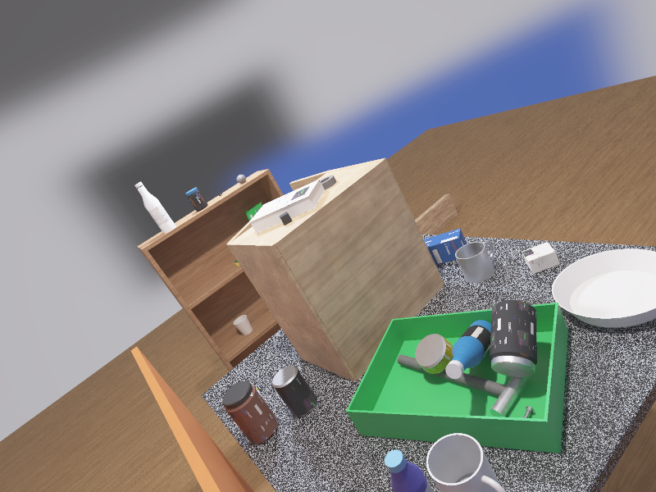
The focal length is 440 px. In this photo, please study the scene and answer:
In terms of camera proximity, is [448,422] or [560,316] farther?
[560,316]

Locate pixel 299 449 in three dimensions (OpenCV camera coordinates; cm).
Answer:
(-6.5, 47.1, 101.9)

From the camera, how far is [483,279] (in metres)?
1.237

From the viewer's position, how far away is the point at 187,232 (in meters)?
2.050

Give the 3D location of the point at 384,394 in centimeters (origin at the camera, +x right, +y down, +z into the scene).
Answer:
(13.2, 34.9, 103.8)

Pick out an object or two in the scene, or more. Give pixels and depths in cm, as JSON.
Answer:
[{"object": "jar", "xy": [513, 339], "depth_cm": 82.6}, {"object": "can", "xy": [294, 391], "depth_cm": 108.6}, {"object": "book", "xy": [288, 204], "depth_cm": 110.3}, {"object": "box", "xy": [445, 245], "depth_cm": 139.8}]

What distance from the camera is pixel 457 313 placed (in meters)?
1.044

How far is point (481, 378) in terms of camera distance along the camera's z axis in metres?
0.905

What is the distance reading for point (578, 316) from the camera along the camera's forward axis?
0.908m

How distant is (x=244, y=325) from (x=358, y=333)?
112.0 cm

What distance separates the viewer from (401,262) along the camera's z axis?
1.216 m

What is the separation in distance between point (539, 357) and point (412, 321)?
12.12 inches

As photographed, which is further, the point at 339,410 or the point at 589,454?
the point at 339,410

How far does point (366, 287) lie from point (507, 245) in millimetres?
498

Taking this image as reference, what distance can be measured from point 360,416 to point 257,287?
18.61 inches

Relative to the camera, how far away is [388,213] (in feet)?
3.889

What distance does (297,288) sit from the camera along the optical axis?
1.032m

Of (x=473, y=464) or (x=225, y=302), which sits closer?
(x=473, y=464)
